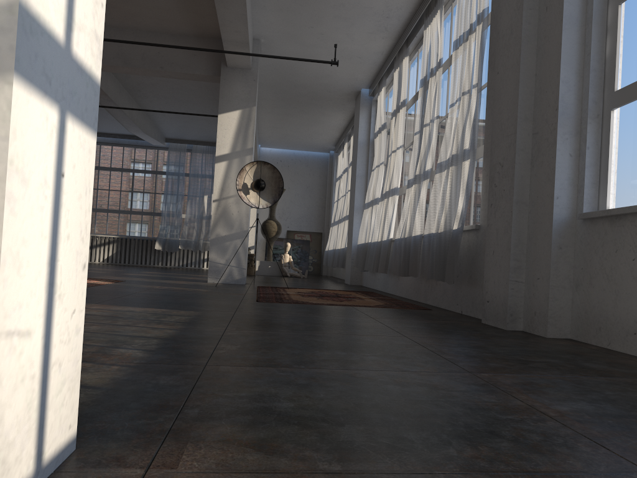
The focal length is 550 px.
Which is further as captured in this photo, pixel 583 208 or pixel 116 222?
pixel 116 222

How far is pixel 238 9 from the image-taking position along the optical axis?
6.77m

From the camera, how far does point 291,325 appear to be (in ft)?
12.0

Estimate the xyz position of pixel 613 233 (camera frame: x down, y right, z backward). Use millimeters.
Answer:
(-112, 1687, -3421)

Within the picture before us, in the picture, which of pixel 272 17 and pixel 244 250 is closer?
pixel 272 17

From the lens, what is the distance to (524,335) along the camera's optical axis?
389 cm

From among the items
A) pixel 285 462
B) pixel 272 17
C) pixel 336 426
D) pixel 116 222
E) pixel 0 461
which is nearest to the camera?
pixel 0 461

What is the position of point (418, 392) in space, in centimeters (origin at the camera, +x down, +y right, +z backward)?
(49, 27, -192)

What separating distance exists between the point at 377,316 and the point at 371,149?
277 inches

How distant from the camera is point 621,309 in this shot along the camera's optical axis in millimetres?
3306

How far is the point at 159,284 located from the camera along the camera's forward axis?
24.4ft

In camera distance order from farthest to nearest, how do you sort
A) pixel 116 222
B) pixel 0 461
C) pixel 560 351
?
1. pixel 116 222
2. pixel 560 351
3. pixel 0 461

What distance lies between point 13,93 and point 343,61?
9.43 meters

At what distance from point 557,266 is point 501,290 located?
564mm

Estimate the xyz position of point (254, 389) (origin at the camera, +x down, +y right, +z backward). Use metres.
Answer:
(0.46, -0.29, -1.82)

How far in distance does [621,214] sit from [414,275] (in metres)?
3.34

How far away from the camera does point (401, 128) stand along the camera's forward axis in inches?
328

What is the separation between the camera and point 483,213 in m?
5.08

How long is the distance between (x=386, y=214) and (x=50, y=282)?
769 centimetres

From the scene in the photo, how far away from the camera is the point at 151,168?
17240 millimetres

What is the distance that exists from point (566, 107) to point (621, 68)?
407 mm

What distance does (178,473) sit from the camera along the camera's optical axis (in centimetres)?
109

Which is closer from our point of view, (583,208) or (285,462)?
(285,462)
